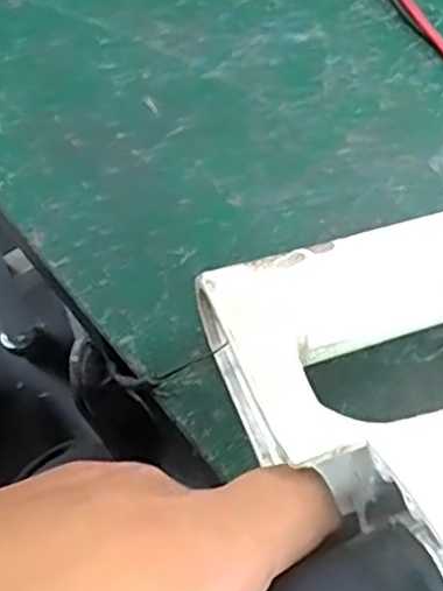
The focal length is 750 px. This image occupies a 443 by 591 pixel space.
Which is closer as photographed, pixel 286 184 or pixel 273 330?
pixel 273 330

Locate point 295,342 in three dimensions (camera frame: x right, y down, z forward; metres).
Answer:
(0.019, 0.012, 0.199)

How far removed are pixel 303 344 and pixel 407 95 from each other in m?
0.139

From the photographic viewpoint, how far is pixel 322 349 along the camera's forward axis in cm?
21.0

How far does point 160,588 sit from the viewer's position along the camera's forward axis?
5.31 inches

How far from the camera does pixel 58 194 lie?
270mm

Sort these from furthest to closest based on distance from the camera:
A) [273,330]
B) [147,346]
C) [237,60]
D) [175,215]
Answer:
[237,60] > [175,215] > [147,346] > [273,330]

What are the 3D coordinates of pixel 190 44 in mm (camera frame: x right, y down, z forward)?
(-13, -106, 313)

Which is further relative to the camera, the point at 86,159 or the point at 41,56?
the point at 41,56

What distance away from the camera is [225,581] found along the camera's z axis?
0.140 m

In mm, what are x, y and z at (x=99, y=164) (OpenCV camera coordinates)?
(-45, -48, 276)

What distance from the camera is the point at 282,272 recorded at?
0.208m

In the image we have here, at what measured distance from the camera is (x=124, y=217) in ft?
0.863

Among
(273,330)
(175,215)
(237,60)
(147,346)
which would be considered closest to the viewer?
(273,330)

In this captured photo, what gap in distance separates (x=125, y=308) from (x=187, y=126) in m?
0.085

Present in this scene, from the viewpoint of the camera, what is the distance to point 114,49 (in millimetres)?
311

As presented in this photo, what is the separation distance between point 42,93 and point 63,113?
14mm

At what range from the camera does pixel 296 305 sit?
20.3 centimetres

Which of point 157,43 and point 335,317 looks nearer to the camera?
point 335,317

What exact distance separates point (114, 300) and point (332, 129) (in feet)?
0.356

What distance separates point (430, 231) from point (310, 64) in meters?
0.118

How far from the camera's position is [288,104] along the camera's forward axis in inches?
11.56

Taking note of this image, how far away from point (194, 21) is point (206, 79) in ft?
0.123
